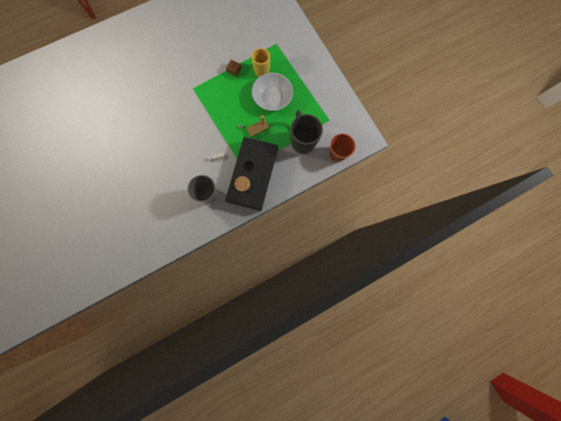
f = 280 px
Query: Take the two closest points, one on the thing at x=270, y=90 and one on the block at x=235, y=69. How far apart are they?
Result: 0.080 m
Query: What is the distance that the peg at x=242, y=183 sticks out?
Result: 0.009 m
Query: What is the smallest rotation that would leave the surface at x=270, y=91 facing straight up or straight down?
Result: 2°
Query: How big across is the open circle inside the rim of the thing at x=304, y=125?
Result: 0.091 m
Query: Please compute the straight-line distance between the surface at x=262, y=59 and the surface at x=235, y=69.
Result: 0.101 m
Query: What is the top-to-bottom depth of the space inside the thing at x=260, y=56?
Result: 0.074 m
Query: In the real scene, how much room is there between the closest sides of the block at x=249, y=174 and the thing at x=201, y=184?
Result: 0.031 m
